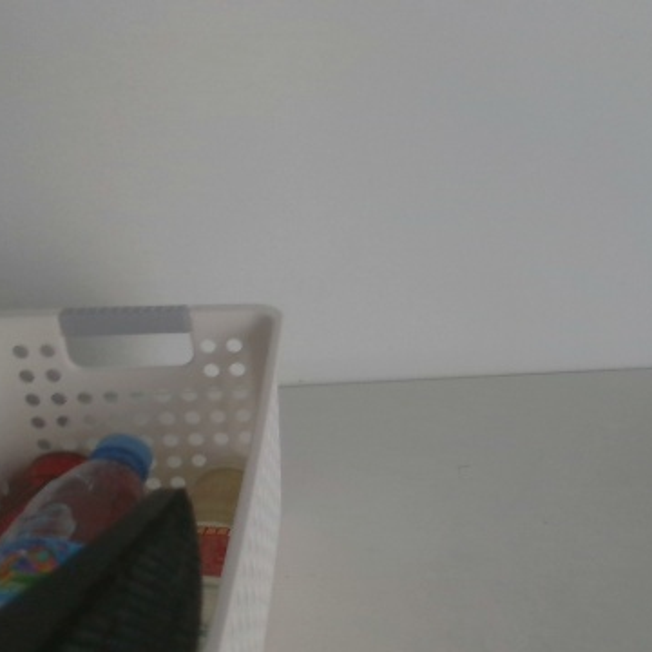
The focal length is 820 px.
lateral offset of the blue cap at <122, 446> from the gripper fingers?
Left 17.9 cm
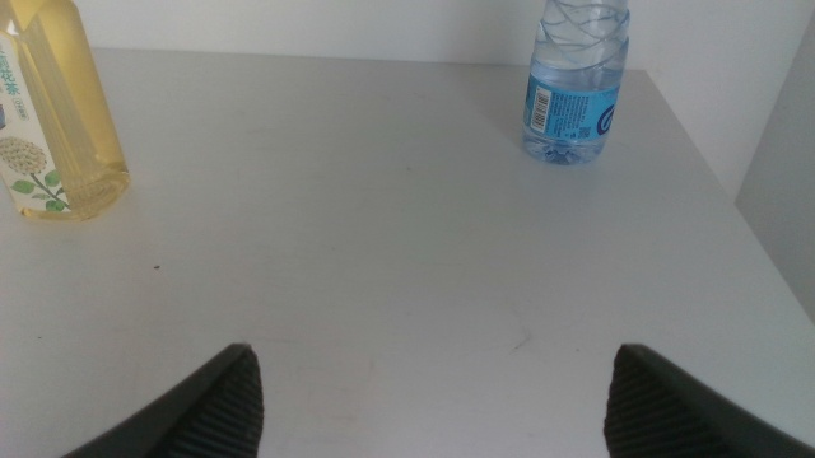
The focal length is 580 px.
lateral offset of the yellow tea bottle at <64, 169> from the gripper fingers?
Left 22.1 cm
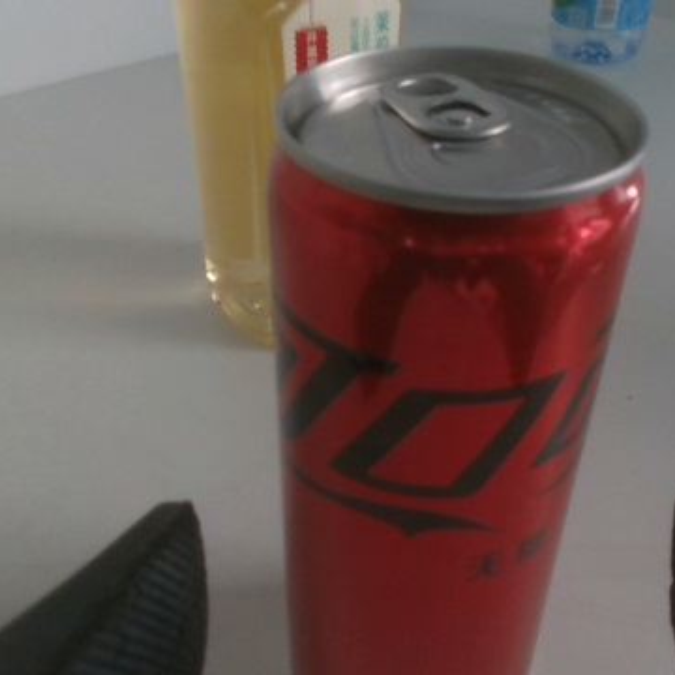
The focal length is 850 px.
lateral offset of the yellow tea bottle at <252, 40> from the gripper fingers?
Left 5.3 cm
